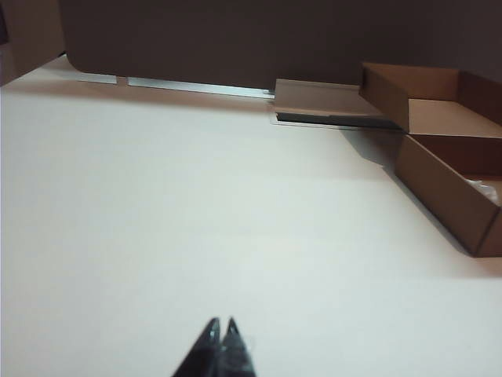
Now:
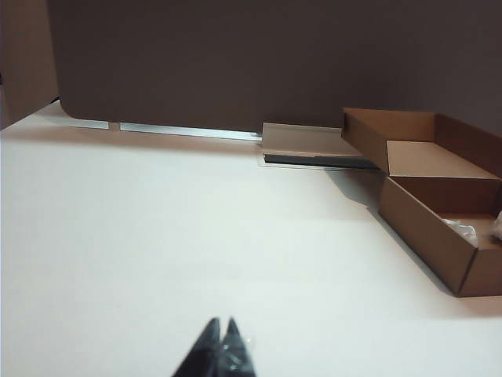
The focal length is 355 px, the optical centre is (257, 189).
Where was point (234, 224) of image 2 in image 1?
[245, 181]
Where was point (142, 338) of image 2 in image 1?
[153, 289]
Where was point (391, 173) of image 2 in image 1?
[410, 131]
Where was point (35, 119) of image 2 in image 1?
[42, 73]
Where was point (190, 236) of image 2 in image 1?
[201, 191]
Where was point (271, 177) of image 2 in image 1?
[283, 135]
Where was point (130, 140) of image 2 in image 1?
[139, 95]
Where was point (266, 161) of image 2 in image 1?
[278, 119]
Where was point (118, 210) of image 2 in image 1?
[128, 164]
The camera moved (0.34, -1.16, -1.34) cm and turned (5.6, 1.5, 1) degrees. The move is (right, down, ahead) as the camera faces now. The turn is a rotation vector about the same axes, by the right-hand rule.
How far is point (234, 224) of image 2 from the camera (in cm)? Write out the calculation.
Match in image 1: (245, 181)
Lens distortion: small
Corrected for the turn = (245, 181) rotated by (-5.6, -1.5, -1) degrees = (236, 216)
Parallax in y = 216 - 224 = -8 px, too small to triangulate
Depth by eye ≈ 47.1 cm
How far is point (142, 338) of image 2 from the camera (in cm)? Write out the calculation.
Match in image 1: (153, 289)
Lens distortion: small
Corrected for the turn = (153, 289) rotated by (-5.6, -1.5, -1) degrees = (141, 331)
Parallax in y = 331 - 338 = -7 px, too small to triangulate
Depth by eye ≈ 29.5 cm
